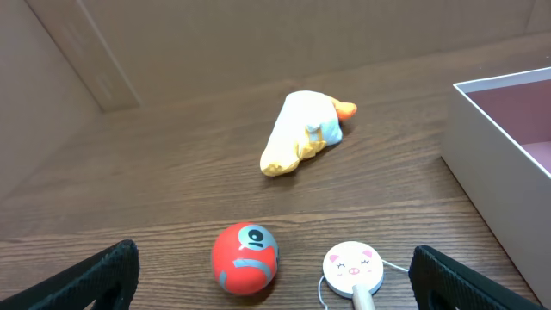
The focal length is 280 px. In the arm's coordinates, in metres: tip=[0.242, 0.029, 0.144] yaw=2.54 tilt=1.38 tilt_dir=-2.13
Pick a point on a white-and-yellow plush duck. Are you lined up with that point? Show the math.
White-and-yellow plush duck: at (300, 130)
Going straight down, the gripper lands: below the image
Gap right in the image ≈ 0.008 m
Gap up in the image ≈ 0.239 m
Image right, in the arm's axes = (cos(yaw), sin(yaw)) = (cos(2.54), sin(2.54)) = (-0.824, 0.566)
Image up, in the arm's axes = (-sin(yaw), cos(yaw)) = (-0.566, -0.824)
Move = gap right · image right + gap up · image up = 0.008 · (-0.824, 0.566) + 0.239 · (-0.566, -0.824) = (-0.142, -0.192) m
Target = tip + move = (0.242, 0.029) + (-0.142, -0.192) = (0.100, -0.163) m
Length of the move = √((-0.142)² + (-0.192)²) = 0.239 m
Lined up (within 0.02 m)? 0.239 ≥ 0.02, so no
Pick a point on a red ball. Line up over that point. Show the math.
Red ball: at (245, 257)
Going straight down, the gripper lands: below the image
Gap right in the image ≈ -0.047 m
Gap up in the image ≈ 0.070 m
Image right, in the arm's axes = (cos(yaw), sin(yaw)) = (cos(2.54), sin(2.54)) = (-0.824, 0.566)
Image up, in the arm's axes = (-sin(yaw), cos(yaw)) = (-0.566, -0.824)
Move = gap right · image right + gap up · image up = -0.047 · (-0.824, 0.566) + 0.070 · (-0.566, -0.824) = (-0.001, -0.084) m
Target = tip + move = (0.242, 0.029) + (-0.001, -0.084) = (0.241, -0.055) m
Length of the move = √((-0.001)² + (-0.084)²) = 0.084 m
Lined up before moving (within 0.02 m)? 0.084 ≥ 0.02, so no
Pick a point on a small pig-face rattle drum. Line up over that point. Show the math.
Small pig-face rattle drum: at (352, 267)
Going straight down, the gripper lands: below the image
Gap right in the image ≈ 0.036 m
Gap up in the image ≈ 0.075 m
Image right, in the arm's axes = (cos(yaw), sin(yaw)) = (cos(2.54), sin(2.54)) = (-0.824, 0.566)
Image up, in the arm's axes = (-sin(yaw), cos(yaw)) = (-0.566, -0.824)
Move = gap right · image right + gap up · image up = 0.036 · (-0.824, 0.566) + 0.075 · (-0.566, -0.824) = (-0.072, -0.041) m
Target = tip + move = (0.242, 0.029) + (-0.072, -0.041) = (0.170, -0.012) m
Length of the move = √((-0.072)² + (-0.041)²) = 0.083 m
Lined up before moving (within 0.02 m)? 0.083 ≥ 0.02, so no
